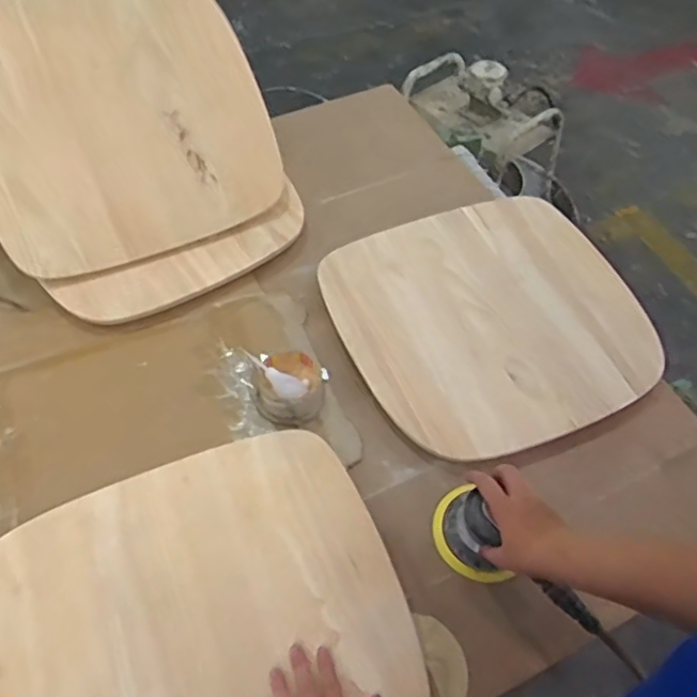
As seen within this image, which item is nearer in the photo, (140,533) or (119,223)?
(140,533)

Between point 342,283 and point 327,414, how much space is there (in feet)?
0.685

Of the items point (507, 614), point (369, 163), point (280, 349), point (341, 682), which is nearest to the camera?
point (341, 682)

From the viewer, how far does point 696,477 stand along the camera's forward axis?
830mm

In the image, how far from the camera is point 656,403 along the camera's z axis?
869 mm

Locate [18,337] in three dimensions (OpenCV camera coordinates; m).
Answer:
(-0.480, -0.016, 0.922)

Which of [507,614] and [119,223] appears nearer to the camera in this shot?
[507,614]

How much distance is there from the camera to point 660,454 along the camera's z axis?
32.98 inches

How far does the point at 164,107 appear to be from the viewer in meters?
0.972

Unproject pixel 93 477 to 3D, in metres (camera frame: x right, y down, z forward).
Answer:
(-0.331, 0.167, 0.821)

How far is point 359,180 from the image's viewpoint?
1324 millimetres

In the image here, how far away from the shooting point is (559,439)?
824mm

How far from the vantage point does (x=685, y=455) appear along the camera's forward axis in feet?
2.750

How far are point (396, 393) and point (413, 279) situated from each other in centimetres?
20.1

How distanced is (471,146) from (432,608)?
0.868m

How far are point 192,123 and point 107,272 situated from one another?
0.266 metres

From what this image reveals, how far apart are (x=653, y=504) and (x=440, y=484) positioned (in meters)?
0.270

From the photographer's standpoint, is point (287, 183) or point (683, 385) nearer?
point (683, 385)

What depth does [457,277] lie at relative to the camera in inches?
38.25

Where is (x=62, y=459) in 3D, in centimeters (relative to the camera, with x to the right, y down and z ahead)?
(-37.2, 14.4, 82.4)

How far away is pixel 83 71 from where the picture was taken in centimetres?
94.0

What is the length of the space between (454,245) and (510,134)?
0.643 metres

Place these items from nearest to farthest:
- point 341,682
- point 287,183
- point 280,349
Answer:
point 341,682 → point 280,349 → point 287,183
